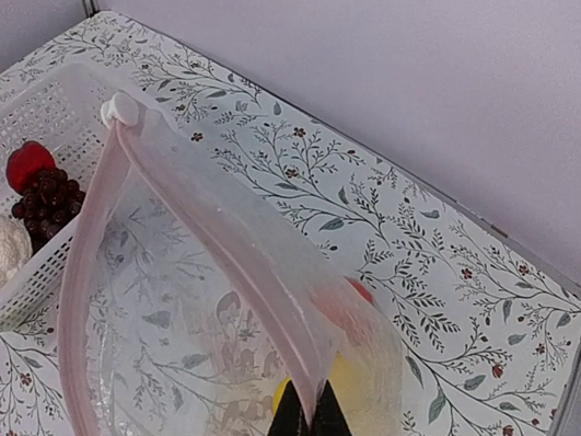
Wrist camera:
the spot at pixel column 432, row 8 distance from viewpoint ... 32 centimetres
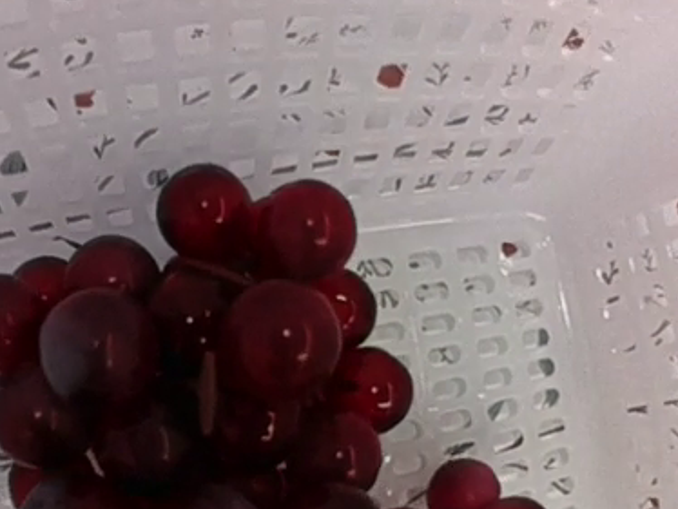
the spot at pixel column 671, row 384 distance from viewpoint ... 16 centimetres
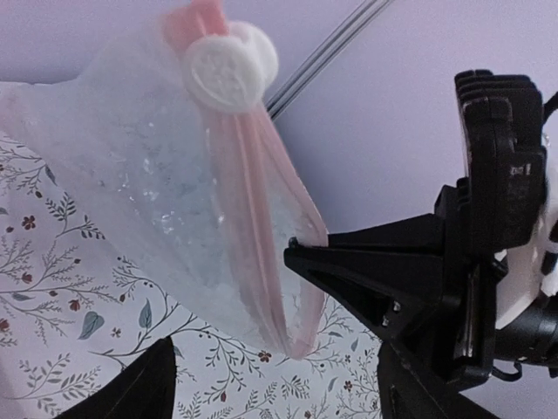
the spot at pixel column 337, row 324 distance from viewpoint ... 45 centimetres
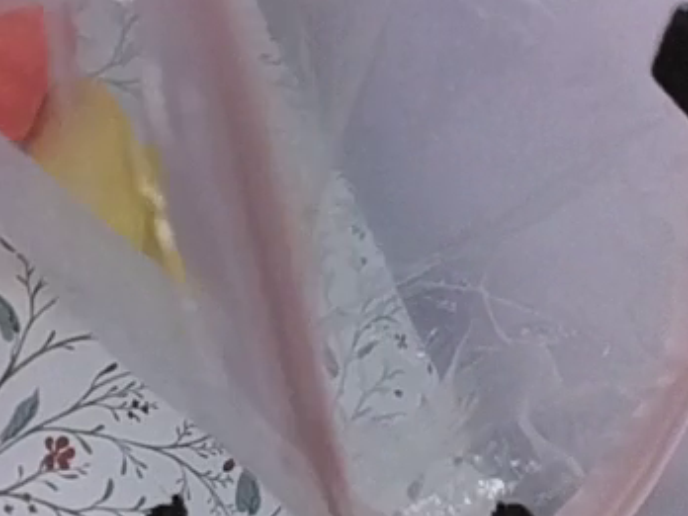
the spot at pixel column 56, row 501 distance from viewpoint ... 25 centimetres
